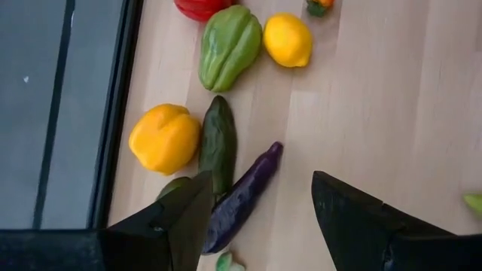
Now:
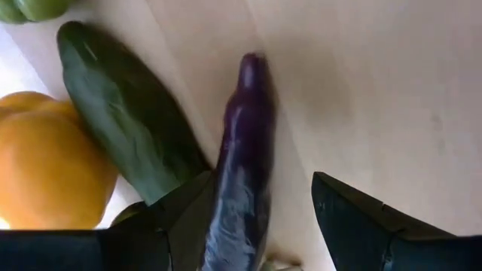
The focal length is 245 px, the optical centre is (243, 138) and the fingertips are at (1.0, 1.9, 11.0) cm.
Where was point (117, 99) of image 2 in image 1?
[222, 130]
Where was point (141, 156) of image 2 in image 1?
[214, 157]
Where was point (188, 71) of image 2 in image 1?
[250, 136]
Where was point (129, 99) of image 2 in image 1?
[225, 133]
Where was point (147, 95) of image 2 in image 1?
[231, 135]
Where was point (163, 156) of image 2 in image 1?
[222, 162]
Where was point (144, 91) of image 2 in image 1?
[230, 134]
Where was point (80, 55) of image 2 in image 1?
[219, 109]
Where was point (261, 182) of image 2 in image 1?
[256, 195]
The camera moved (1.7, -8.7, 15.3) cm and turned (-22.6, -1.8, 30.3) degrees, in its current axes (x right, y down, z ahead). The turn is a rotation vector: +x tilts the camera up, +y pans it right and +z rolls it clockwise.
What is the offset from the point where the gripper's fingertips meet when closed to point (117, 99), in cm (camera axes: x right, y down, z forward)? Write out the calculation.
Same point in image 1: (222, 130)
Lens distortion: small
Corrected for the turn = (222, 130) rotated by (22.6, 1.8, -30.3) degrees = (200, 43)
Shift in x = 200 - 117 = 83 px
Pixels from centre = 200 - 243 = -43 px
Depth = (focal length * move right - pixels from centre * move ahead) / shift = (245 * 1.7 - (-43) * 15.3) / 83 = (416.5 - (-657.9)) / 83 = 1074.4 / 83 = 12.9 cm
Right of the camera = (x - centre x) * depth / focal length = (117 - 243) * 12.9 / 245 = -6.6 cm
Down from the camera = (y - centre y) * depth / focal length = (99 - 138) * 12.9 / 245 = -2.1 cm
Offset = (right, down, depth) - fingertips = (-6.6, -2.1, 12.9) - (1.0, 1.9, 11.0) = (-7.6, -4.0, 1.9) cm
Between the fingers? no
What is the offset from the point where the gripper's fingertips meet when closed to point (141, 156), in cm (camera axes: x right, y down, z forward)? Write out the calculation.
Same point in image 1: (214, 157)
Lens distortion: small
Corrected for the turn = (214, 157) rotated by (22.6, 1.8, -30.3) degrees = (209, 73)
Shift in y = 73 - 156 = -83 px
Pixels from centre = 73 - 138 = -65 px
Depth = (focal length * move down - pixels from centre * move ahead) / shift = (245 * (-8.7) - (-65) * 15.3) / (-83) = (-2131.5 - (-994.5)) / (-83) = -1137 / (-83) = 13.7 cm
Right of the camera = (x - centre x) * depth / focal length = (141 - 243) * 13.7 / 245 = -5.7 cm
Down from the camera = (y - centre y) * depth / focal length = (156 - 138) * 13.7 / 245 = 1.0 cm
Offset = (right, down, depth) - fingertips = (-5.7, 1.0, 13.7) - (1.0, 1.9, 11.0) = (-6.7, -0.9, 2.7) cm
Between the fingers? no
